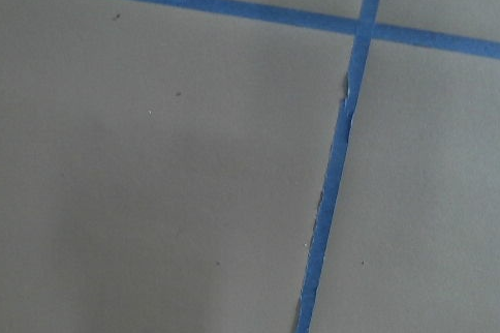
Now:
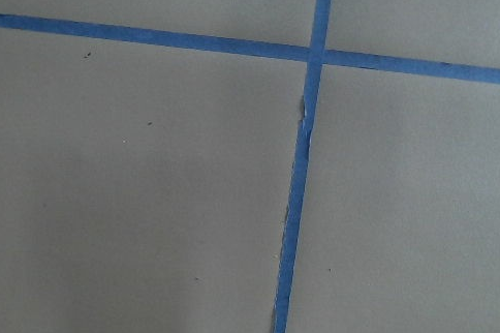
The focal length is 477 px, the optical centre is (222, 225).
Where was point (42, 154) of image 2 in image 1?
[64, 121]
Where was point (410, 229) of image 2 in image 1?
[455, 225]
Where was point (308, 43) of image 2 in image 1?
[357, 15]
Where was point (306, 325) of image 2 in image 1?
[332, 320]
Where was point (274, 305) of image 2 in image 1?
[299, 297]
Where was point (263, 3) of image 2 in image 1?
out of view
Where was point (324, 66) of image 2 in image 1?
[373, 41]
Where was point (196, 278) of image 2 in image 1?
[218, 263]
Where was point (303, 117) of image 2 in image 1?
[345, 96]
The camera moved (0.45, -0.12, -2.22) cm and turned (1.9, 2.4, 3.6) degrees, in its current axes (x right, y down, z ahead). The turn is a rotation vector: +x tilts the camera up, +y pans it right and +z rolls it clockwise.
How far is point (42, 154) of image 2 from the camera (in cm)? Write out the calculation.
In image 1: (64, 121)
Lens distortion: small
Without the rotation = (64, 121) rotated by (-1.9, -2.4, -3.6) degrees = (37, 147)
Parallax in y = 147 - 154 = -7 px, too small to triangulate
Estimated depth ≈ 34.1 cm
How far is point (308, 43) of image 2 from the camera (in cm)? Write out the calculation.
In image 1: (357, 15)
Lens distortion: small
Without the rotation = (357, 15) rotated by (-1.9, -2.4, -3.6) degrees = (321, 28)
Parallax in y = 28 - 43 = -15 px
Pixels from centre = 28 - 225 = -197 px
Depth = (focal length · move down - pixels from centre · move ahead) / parallax = (477 · (-0.12) - (-197) · (-2.22)) / (-15) = (-57.24 - 437.34) / (-15) = -494.58 / (-15) = 33.0 cm
